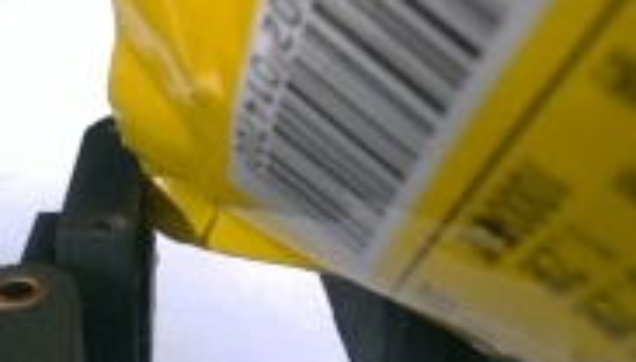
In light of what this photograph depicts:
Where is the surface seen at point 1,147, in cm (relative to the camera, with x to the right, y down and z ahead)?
(-13.1, -1.3, 29.7)

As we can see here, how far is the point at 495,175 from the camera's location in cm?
5.5

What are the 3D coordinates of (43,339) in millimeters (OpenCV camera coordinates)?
(-24, 14, 64)

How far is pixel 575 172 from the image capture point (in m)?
0.052

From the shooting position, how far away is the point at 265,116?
6.7 centimetres

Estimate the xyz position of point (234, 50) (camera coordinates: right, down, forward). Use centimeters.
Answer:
(-0.7, -1.1, 6.5)

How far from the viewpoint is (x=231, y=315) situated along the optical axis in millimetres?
247

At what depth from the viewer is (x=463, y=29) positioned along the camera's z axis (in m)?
0.050

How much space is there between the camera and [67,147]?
0.967ft

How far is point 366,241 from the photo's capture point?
0.069 metres

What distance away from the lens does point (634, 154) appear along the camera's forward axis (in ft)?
0.160

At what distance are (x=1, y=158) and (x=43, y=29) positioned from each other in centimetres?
8.1

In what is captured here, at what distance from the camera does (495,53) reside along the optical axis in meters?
0.050
